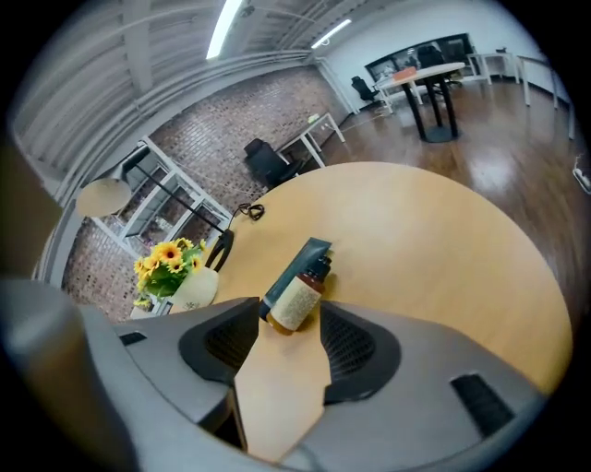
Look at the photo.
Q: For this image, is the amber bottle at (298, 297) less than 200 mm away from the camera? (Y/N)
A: Y
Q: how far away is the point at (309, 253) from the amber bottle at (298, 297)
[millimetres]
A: 55
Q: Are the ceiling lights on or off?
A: On
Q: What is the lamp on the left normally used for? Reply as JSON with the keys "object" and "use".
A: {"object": "lamp", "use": "giving light"}
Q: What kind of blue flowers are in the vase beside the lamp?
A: They're yellow sunflowers, not blue.
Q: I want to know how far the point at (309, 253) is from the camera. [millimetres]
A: 154
